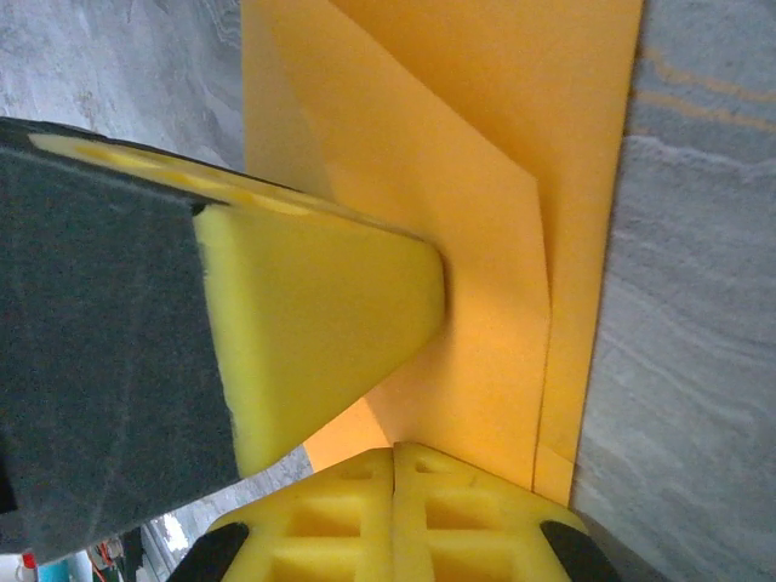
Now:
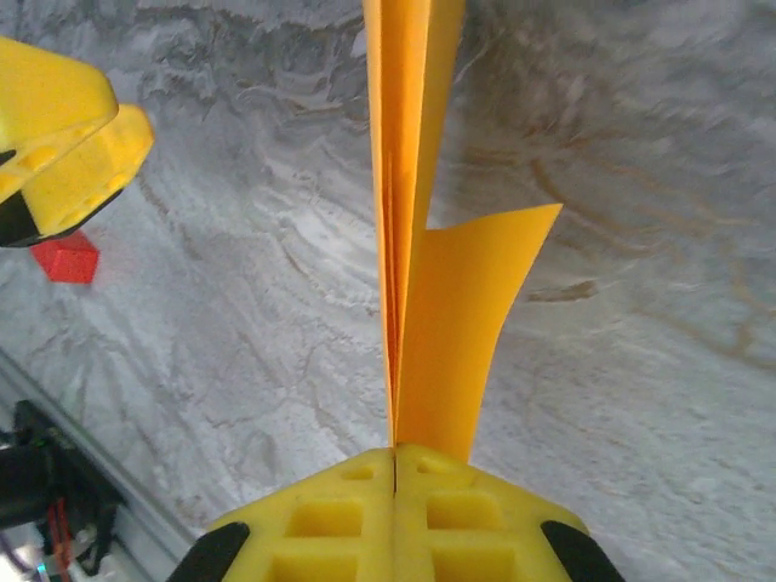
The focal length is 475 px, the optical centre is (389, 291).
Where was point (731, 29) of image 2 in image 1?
out of view
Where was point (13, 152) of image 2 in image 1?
out of view
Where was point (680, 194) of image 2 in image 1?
out of view
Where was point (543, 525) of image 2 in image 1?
on the gripper
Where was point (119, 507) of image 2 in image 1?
[142, 527]
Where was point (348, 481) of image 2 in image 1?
on the gripper
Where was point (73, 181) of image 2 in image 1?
out of view
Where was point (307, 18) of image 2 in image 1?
out of view
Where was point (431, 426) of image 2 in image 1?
moved
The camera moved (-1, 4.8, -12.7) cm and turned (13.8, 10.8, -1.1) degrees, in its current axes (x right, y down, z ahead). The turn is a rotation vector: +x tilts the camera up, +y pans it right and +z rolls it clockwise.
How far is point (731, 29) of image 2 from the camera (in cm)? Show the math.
Match in image 1: out of view, so can't triangulate
Depth ≈ 13.9 cm
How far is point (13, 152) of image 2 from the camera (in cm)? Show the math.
Match in image 1: out of view, so can't triangulate
Depth ≈ 12.9 cm
